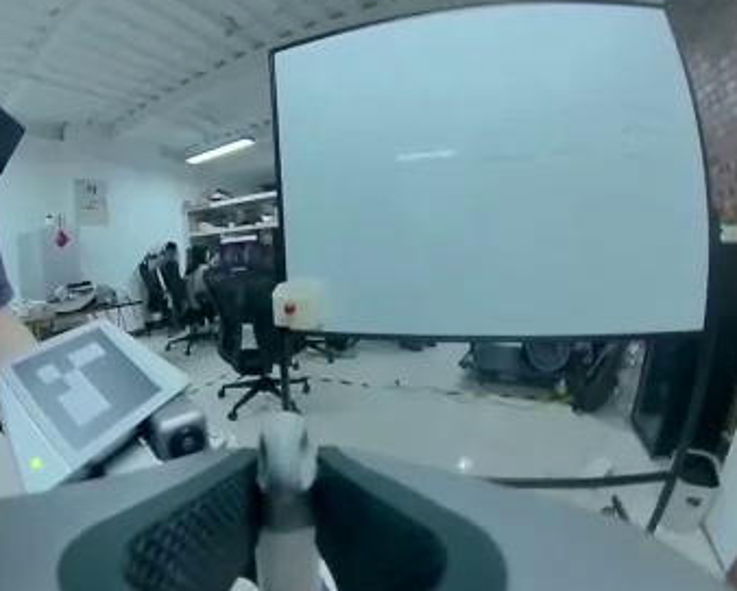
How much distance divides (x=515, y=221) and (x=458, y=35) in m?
0.487

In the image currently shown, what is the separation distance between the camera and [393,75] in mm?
750

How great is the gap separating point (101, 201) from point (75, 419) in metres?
4.035

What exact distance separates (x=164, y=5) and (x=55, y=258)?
7.784 ft

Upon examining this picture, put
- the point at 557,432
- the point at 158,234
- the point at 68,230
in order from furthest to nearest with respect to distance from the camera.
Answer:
the point at 158,234, the point at 68,230, the point at 557,432

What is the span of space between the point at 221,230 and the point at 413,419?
3.268 meters

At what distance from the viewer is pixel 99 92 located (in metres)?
2.088

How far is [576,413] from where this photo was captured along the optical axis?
1.897 meters

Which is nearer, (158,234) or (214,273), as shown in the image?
(214,273)

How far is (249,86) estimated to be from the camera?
2.658 meters

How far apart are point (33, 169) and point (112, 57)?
1505mm

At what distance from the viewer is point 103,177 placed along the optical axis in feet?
9.109

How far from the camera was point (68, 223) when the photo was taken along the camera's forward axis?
245.7 centimetres

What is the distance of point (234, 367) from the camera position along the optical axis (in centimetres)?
184.7

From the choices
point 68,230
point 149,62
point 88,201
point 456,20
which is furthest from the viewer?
point 88,201

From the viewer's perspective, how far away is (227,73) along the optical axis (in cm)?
233.5

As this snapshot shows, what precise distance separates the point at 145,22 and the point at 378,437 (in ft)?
10.371

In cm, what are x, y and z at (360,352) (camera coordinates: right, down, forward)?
(-6.4, 53.5, 311.0)

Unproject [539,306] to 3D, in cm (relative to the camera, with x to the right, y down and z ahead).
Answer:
(41.6, 2.9, 78.7)

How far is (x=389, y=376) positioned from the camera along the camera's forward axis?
8.464 ft

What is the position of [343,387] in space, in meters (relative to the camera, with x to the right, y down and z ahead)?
(-0.172, 0.679, 2.403)

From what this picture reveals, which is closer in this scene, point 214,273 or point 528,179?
point 528,179

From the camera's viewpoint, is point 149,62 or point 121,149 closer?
point 149,62
